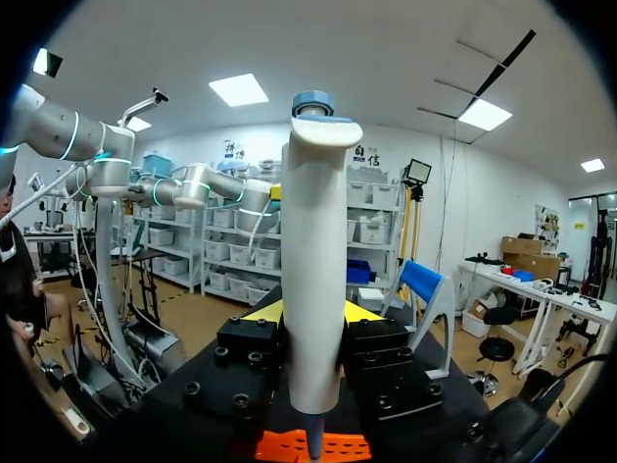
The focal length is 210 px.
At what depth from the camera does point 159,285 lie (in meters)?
2.431

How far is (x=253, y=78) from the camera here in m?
1.736

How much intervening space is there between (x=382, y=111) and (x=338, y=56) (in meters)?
1.097

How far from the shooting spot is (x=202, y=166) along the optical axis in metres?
0.727

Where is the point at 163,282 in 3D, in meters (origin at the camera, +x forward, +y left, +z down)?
(2.607, 2.303, 0.808)

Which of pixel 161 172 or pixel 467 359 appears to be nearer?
pixel 467 359

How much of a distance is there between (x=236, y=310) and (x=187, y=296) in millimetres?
757

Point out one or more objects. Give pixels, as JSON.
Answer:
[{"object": "pipette", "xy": [312, 263]}]

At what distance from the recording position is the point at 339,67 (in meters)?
1.516

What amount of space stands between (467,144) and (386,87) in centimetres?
184.7

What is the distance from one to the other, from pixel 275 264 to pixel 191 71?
8.107 feet

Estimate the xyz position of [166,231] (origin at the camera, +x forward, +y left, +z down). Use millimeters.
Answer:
(2776, 2313, 6)

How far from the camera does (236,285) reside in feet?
7.792

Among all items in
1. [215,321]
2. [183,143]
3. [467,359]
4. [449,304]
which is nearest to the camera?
[449,304]

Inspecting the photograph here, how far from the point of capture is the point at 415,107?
193.3 cm

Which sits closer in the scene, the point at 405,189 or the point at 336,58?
the point at 336,58

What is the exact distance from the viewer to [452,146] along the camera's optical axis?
240.7 centimetres

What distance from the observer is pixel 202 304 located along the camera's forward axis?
2207mm
